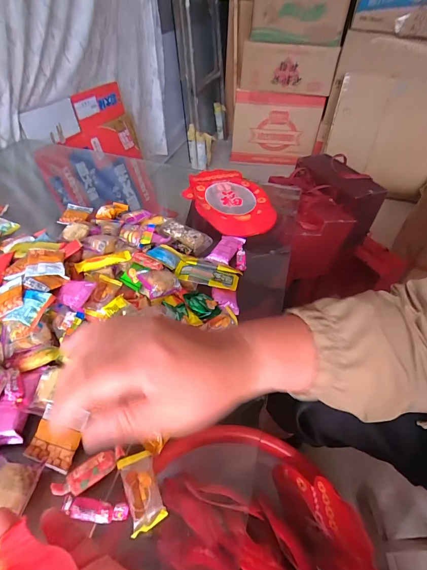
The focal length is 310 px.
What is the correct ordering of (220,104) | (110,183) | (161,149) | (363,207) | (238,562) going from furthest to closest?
(220,104), (161,149), (110,183), (363,207), (238,562)

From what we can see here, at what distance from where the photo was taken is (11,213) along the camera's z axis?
2.910ft

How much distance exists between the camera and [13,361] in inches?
14.10

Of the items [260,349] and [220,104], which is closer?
[260,349]

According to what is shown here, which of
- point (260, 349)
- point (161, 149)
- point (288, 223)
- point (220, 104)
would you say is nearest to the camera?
point (260, 349)

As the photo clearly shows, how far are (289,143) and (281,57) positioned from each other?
0.488m

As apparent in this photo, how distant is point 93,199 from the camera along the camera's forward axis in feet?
3.717

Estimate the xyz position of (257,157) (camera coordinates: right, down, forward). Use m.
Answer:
(0.247, -0.717, 1.746)

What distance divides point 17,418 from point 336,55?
1.590 m

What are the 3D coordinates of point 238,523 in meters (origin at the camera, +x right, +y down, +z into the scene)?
(0.037, 0.355, 0.462)

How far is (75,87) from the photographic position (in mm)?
1011

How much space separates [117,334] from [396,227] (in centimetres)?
170.6

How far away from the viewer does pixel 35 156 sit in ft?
2.969

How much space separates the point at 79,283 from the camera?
41.7 cm

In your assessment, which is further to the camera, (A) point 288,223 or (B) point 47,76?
(B) point 47,76

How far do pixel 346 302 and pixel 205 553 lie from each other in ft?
1.202

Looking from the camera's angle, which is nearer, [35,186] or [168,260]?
[168,260]

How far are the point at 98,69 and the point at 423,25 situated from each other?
119.0cm

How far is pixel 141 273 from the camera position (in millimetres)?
467

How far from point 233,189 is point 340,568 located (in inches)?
26.73

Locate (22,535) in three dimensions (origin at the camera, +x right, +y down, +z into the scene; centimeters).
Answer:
(-10.5, 13.7, 17.0)

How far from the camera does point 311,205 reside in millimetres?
812

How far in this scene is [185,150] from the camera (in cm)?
168.7
